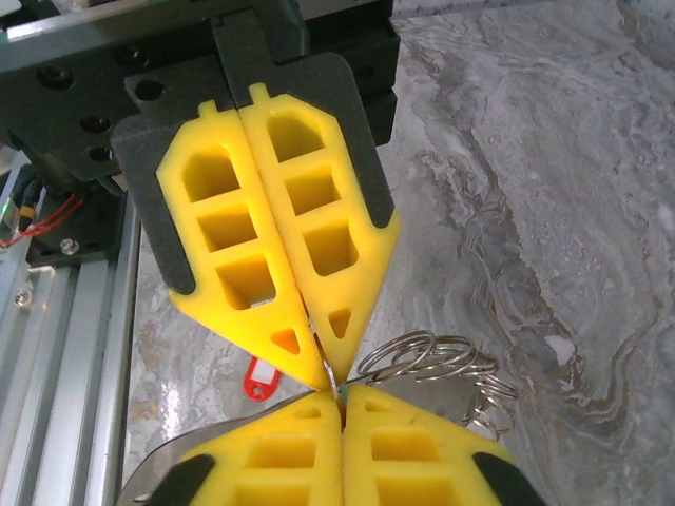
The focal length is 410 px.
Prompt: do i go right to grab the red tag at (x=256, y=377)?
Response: No.

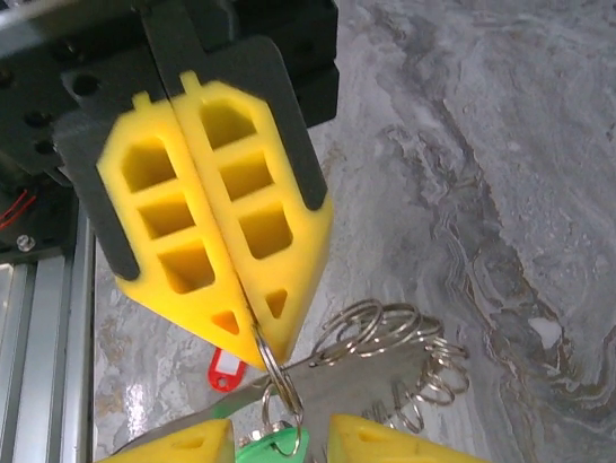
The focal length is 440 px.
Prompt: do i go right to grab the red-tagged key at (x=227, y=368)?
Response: No.

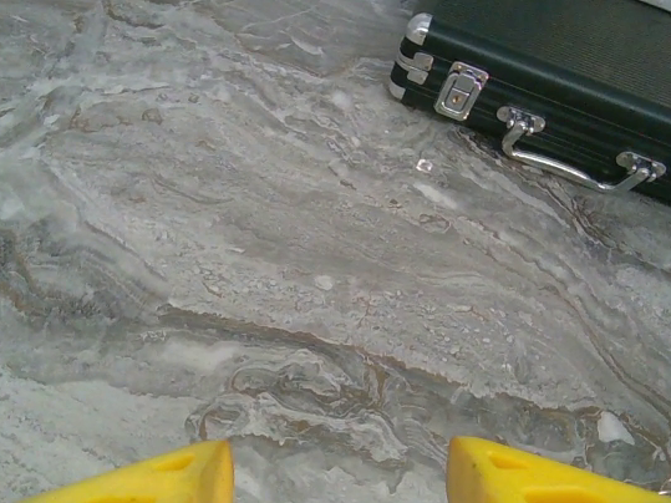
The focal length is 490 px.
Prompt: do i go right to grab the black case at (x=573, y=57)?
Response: Yes.

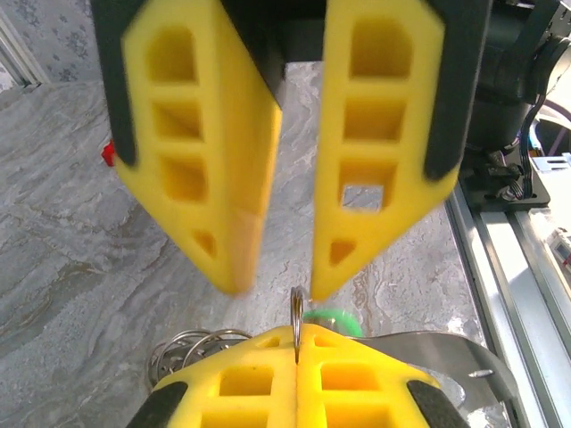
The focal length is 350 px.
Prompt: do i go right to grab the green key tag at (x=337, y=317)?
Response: Yes.

